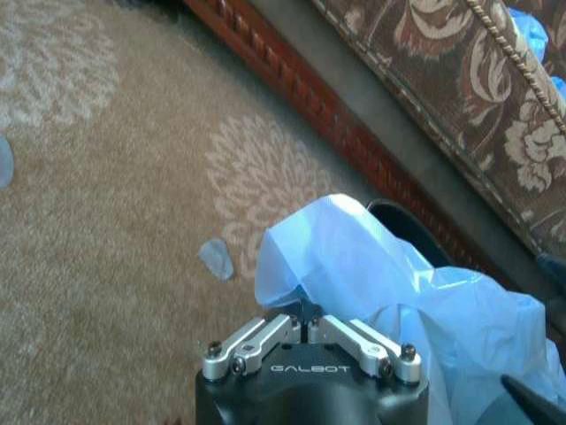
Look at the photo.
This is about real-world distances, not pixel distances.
[INFO] the spot at pixel (140, 398) to the spot at pixel (27, 286) straight line: 0.142 metres.
[INFO] Distance (the spot at pixel (59, 88), the spot at pixel (416, 308)): 0.509 metres.
[INFO] the spot at pixel (472, 236)-the spot at pixel (416, 308) closer to camera: The spot at pixel (416, 308).
[INFO] measured depth of the spot at pixel (59, 88): 0.418 metres.
[INFO] the spot at pixel (27, 286)/the spot at pixel (34, 177) farther from lens: The spot at pixel (34, 177).
[INFO] the spot at pixel (104, 135) depth estimate: 0.429 metres.
